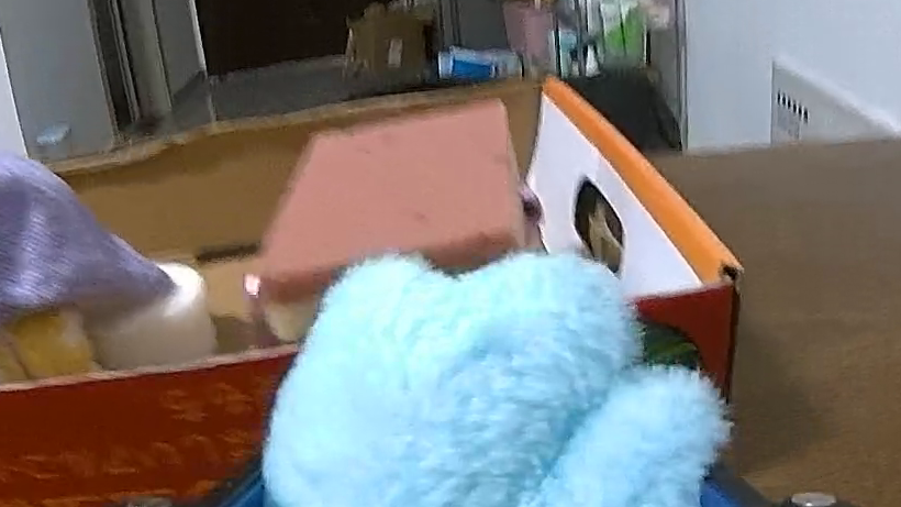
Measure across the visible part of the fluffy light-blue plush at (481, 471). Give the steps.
Real size: about 7.4 cm
Edge pixels: (263, 471), (709, 471)
Size in pixels = 709 - 263 = 446 px
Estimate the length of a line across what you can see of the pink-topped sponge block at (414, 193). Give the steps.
Real size: about 7.8 cm
Edge pixels: (261, 243), (517, 160)
Size in pixels = sqrt((517 - 261)^2 + (243 - 160)^2) = 269 px
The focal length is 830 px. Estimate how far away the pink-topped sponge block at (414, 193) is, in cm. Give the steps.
Depth = focal length * real size / size in pixels = 830 * 7.8 / 269 = 24.1 cm
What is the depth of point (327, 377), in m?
0.131
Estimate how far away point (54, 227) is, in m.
0.260
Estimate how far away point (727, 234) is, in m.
0.388
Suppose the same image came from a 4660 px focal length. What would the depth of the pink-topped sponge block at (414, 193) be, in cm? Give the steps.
Depth = focal length * real size / size in pixels = 4660 * 7.8 / 269 = 135.1 cm
